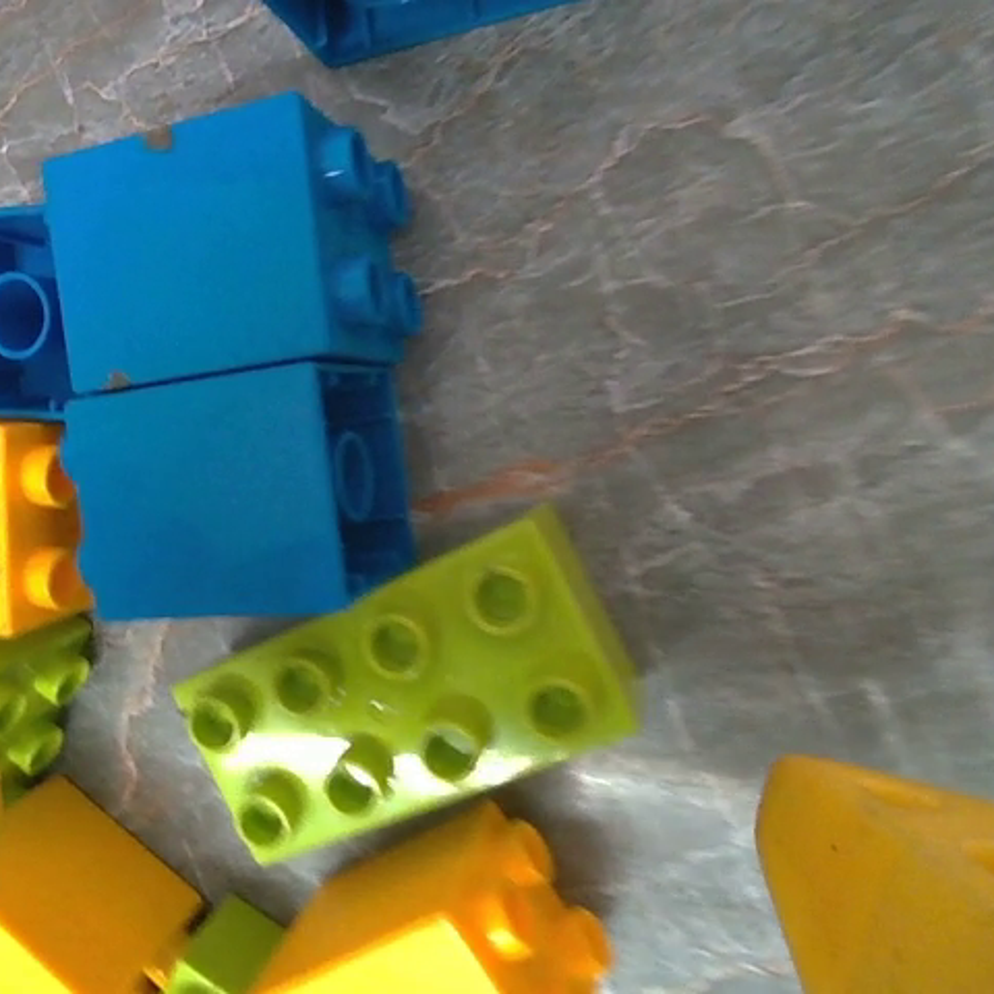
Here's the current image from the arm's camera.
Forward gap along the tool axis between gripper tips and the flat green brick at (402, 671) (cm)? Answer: 2.0 cm.
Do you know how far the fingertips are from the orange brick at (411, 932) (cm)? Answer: 2.5 cm.
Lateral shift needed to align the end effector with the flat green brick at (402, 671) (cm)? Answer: 0.3 cm to the right.
